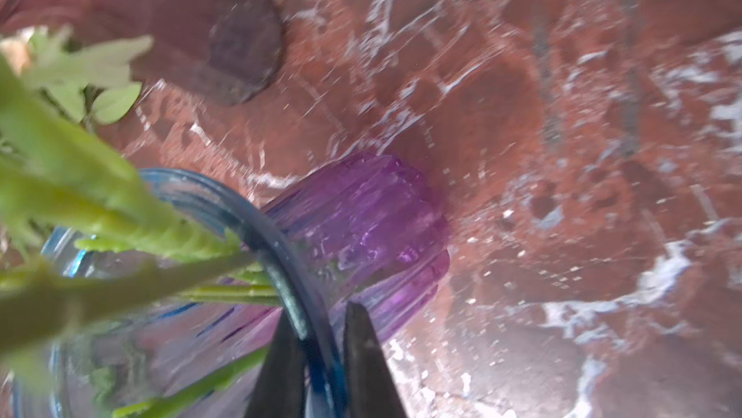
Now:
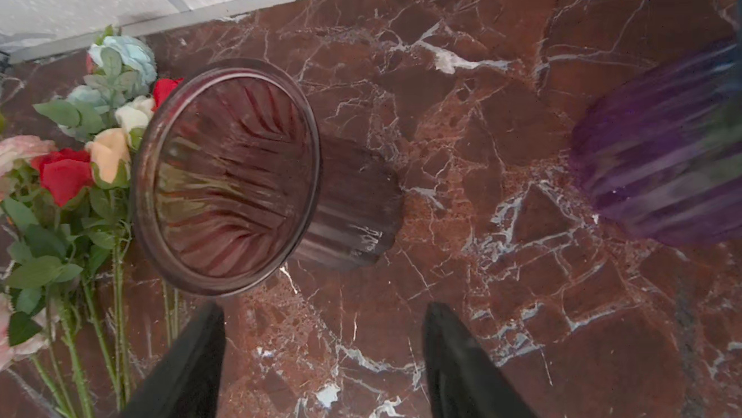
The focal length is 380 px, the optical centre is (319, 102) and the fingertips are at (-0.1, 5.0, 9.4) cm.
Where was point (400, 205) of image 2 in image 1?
[282, 32]
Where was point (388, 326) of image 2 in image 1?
[290, 145]
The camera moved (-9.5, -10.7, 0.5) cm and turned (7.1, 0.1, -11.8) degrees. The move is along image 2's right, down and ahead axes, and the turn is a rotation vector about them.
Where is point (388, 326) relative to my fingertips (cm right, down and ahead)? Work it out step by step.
Same point in image 1: (290, 145)
Lens distortion: small, but non-square pixels can throw off triangulation
Estimated depth ≈ 31.8 cm
Right of the camera ≈ 5.8 cm
Down from the camera ≈ 17.5 cm
Offset = (right, down, depth) − fingertips = (5.8, 17.5, 31.8) − (-0.1, 5.0, 9.4) = (5.9, 12.5, 22.4) cm
If I closed now, would that point be between the fingertips? no
